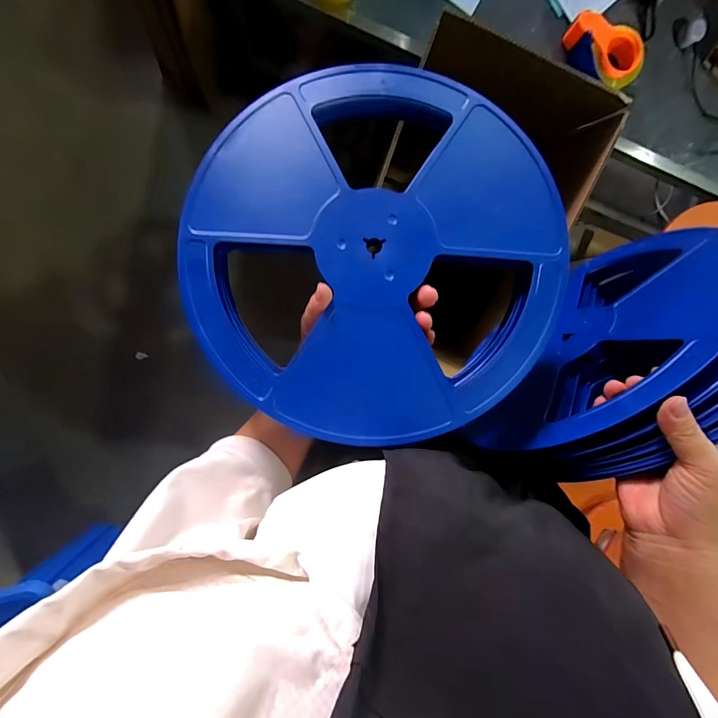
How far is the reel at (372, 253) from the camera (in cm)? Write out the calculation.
Endpoints: (177, 253), (569, 253)
True size ≈ 34.1 cm
Apparent size = 569 − 177 = 392 px
Focal length ≈ 360 px
Depth = focal length × true size ÷ apparent size = 360 × 34.1 ÷ 392 = 31.3 cm
